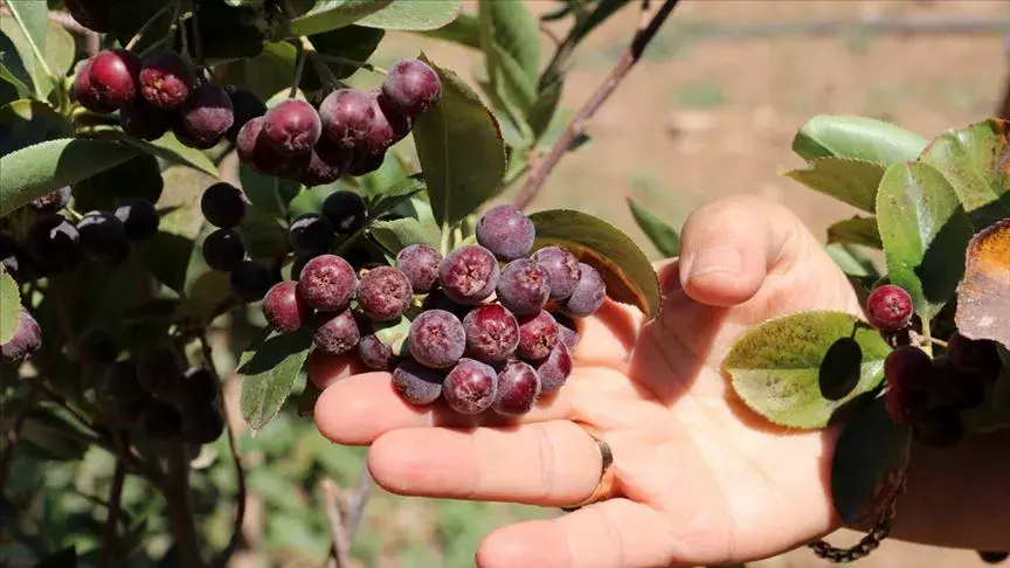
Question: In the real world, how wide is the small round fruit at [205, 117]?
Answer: approximately 0.7 inches

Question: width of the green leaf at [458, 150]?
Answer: approximately 1.0 inches

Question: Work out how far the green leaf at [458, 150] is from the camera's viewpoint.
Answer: approximately 18.6 inches

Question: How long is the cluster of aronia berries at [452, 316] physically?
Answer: approximately 3.7 inches

